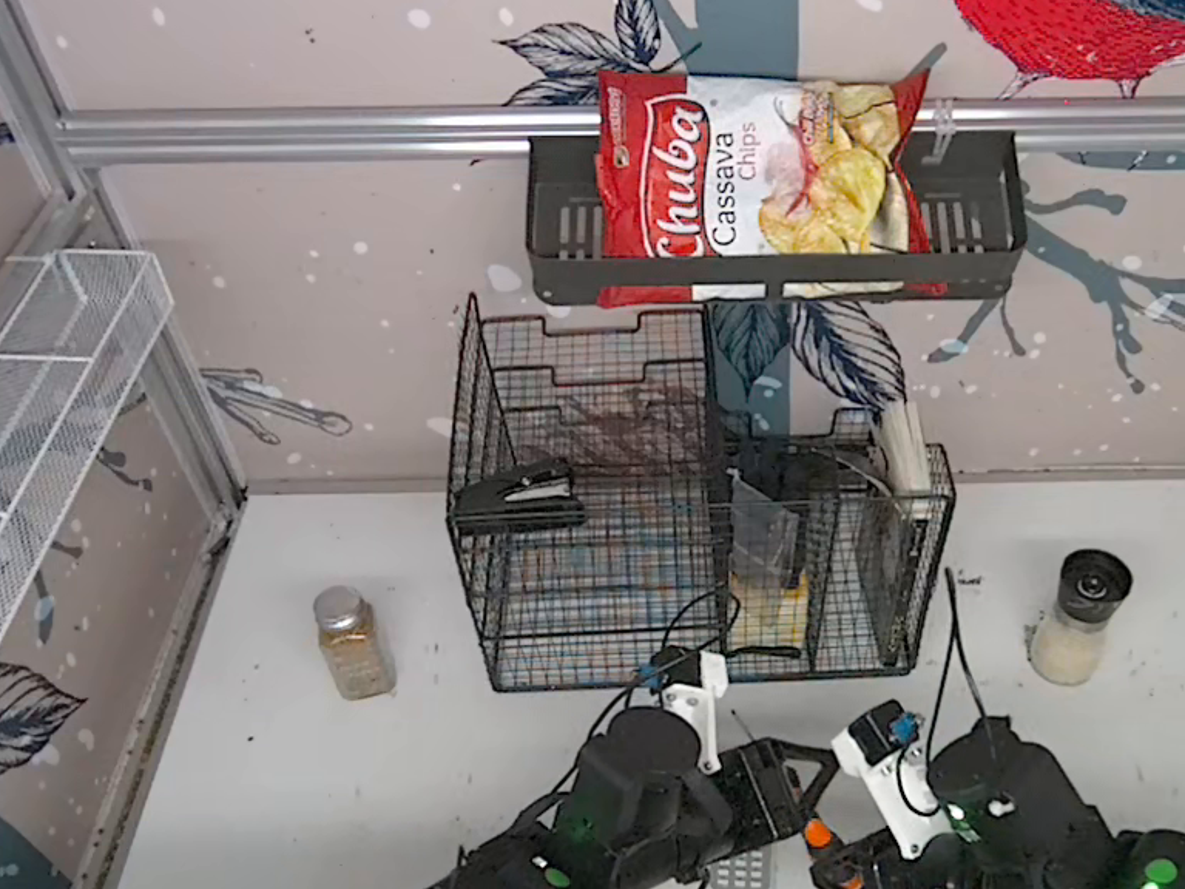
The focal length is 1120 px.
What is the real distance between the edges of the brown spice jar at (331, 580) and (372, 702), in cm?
12.6
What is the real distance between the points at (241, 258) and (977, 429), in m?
0.765
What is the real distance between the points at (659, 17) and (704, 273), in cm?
21.5
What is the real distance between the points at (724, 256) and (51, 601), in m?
0.646
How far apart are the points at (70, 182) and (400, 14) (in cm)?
32.5
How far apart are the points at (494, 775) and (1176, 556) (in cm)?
73.5
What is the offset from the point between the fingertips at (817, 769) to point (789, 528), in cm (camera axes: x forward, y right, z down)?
17.0, -0.7, -18.3
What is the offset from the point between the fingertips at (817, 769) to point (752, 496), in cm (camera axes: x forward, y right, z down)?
16.9, -4.0, -21.1
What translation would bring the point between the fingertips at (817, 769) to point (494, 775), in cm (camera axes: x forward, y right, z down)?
19.3, -27.1, 3.9
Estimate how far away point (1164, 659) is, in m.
1.089
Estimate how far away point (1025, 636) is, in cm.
108.8
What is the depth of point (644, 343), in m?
1.065
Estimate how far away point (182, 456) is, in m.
1.202
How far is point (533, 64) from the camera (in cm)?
93.5
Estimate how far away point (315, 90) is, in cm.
92.6
